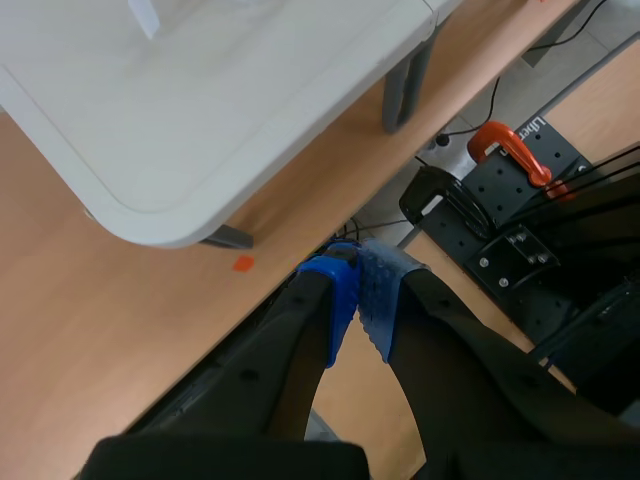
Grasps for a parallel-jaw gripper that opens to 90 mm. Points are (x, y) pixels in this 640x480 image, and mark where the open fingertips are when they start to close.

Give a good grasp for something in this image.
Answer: [[507, 164], [530, 144]]

